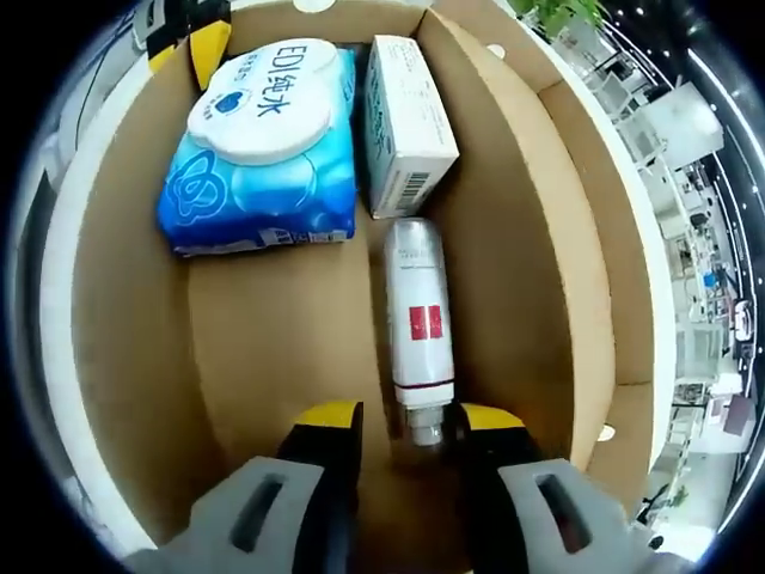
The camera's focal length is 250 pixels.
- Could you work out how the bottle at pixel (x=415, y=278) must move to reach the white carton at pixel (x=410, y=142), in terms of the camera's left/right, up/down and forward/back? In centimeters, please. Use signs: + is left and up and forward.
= (0.3, 5.2, -2.9)
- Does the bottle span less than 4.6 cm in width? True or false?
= true
